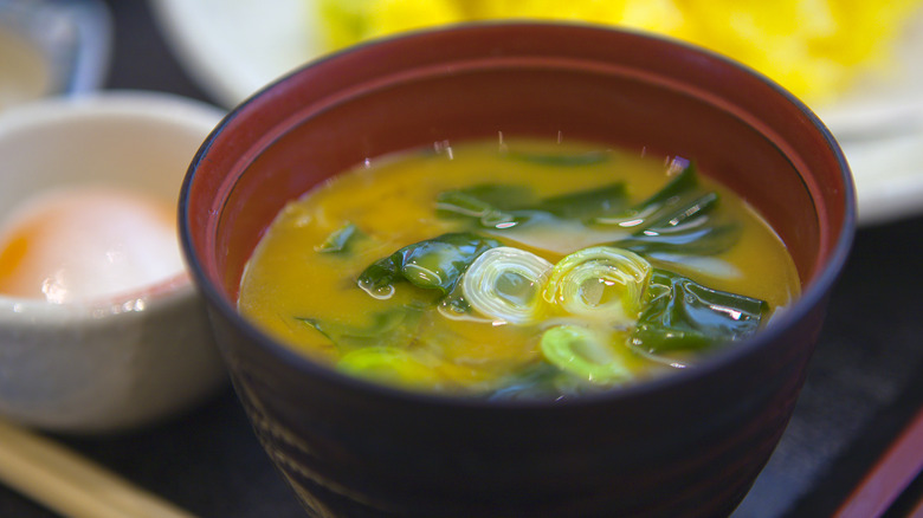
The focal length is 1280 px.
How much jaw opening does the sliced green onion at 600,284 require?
1.9 centimetres
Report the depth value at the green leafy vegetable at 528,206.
26.6 centimetres
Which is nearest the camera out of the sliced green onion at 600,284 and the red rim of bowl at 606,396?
the red rim of bowl
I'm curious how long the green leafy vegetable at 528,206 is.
3.9 centimetres
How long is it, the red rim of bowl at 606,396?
9.8 centimetres
